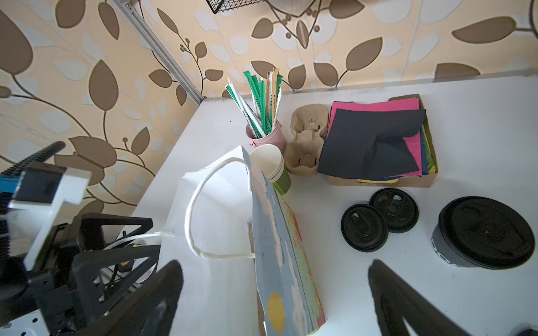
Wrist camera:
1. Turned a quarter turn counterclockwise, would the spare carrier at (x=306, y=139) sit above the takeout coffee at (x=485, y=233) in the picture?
no
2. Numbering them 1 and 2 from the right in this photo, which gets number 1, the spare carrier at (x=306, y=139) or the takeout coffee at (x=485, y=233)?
the takeout coffee
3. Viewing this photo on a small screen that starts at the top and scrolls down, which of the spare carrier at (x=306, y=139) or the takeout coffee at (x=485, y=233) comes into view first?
the spare carrier
